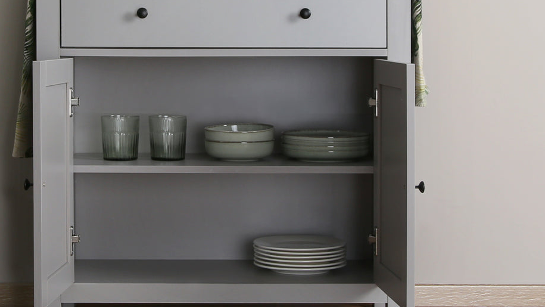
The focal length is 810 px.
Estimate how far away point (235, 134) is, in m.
2.268
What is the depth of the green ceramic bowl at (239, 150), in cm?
226.2
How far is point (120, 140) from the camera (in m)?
2.275
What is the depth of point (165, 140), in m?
2.281
